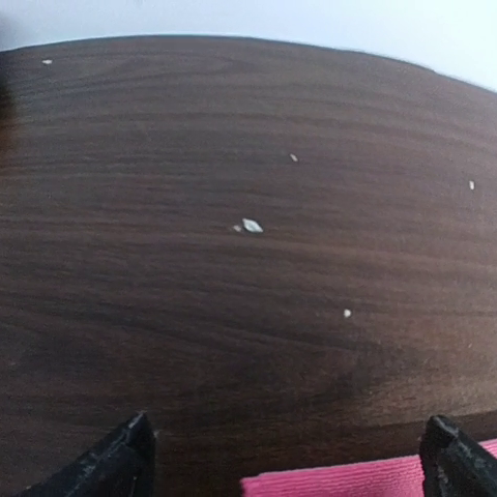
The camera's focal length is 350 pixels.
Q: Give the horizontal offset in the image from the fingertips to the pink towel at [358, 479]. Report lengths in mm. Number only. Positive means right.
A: +26
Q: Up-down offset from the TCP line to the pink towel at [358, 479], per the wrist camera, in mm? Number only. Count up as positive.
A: -30
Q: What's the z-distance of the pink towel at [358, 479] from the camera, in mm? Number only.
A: 107
